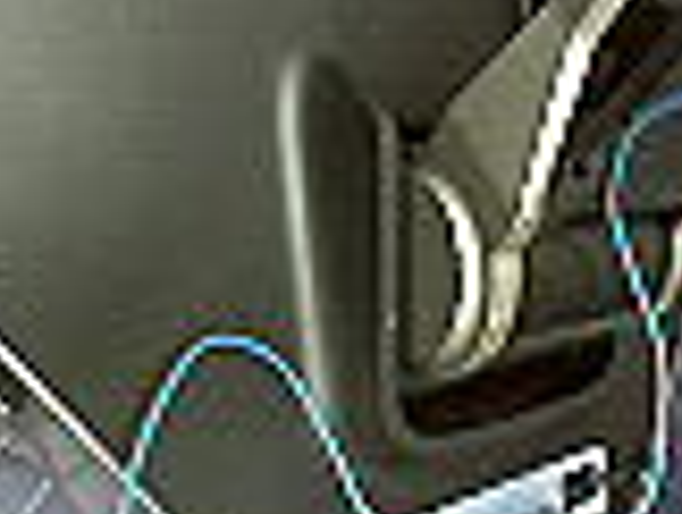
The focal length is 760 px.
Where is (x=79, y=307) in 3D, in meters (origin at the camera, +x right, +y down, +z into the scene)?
(-0.111, 0.023, 0.349)

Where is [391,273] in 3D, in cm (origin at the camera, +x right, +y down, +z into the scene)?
(2.7, 0.9, 39.2)

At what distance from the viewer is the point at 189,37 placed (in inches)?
14.98

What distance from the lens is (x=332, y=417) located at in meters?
0.413

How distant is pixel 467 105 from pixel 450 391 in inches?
8.01

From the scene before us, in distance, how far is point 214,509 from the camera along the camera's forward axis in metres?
0.379

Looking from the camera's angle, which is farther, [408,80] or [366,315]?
[408,80]

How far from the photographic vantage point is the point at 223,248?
386 mm

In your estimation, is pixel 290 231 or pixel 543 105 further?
pixel 290 231

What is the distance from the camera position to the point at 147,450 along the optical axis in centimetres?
36.2

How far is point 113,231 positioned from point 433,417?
8.18 inches

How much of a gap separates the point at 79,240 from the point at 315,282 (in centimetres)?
11.5

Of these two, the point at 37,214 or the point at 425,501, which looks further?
the point at 425,501

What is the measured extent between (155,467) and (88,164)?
0.140 meters

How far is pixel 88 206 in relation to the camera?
0.353 meters

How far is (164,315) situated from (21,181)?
0.081m

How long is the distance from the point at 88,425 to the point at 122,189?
0.345 feet

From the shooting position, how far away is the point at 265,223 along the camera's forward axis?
39.8cm

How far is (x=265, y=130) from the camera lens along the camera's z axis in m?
0.400

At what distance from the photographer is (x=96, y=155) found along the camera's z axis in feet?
1.169

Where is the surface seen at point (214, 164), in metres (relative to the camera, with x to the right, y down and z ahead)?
(-0.059, -0.044, 0.385)
